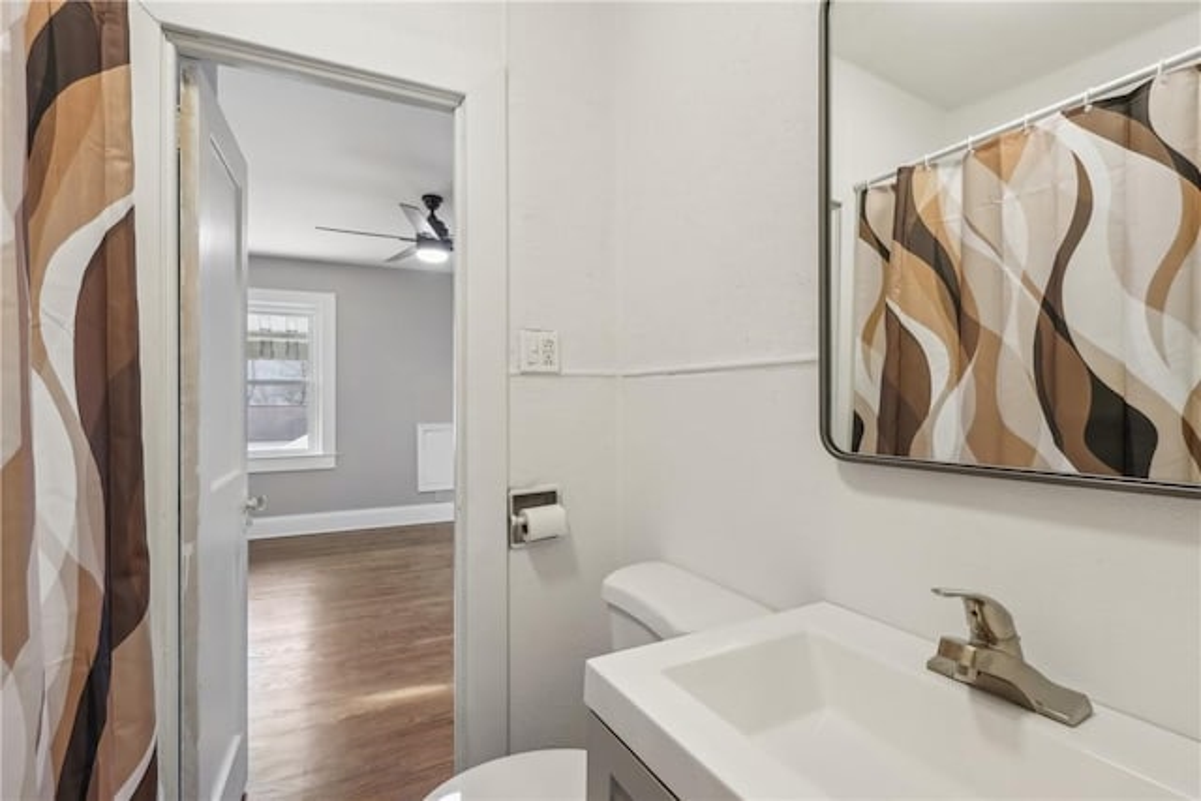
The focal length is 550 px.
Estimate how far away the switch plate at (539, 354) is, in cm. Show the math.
Opposite edges: (539, 329), (539, 374)
Actual size ≈ 11.1 cm
Apparent size = 374 − 329 = 45 px
Distance from the camera = focal length × actual size ÷ apparent size = 550 × 11.1 ÷ 45 = 135.7 cm
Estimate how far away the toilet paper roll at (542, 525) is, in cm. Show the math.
Opposite edges: (518, 523), (566, 515)
Actual size ≈ 11.9 cm
Apparent size = √((566 − 518)² + (523 − 515)²) = 49 px
Distance from the camera = focal length × actual size ÷ apparent size = 550 × 11.9 ÷ 49 = 133.6 cm
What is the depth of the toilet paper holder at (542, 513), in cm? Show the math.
Opposite edges: (537, 487), (537, 542)
Actual size ≈ 13.4 cm
Apparent size = 542 − 487 = 55 px
Distance from the camera = focal length × actual size ÷ apparent size = 550 × 13.4 ÷ 55 = 134.0 cm
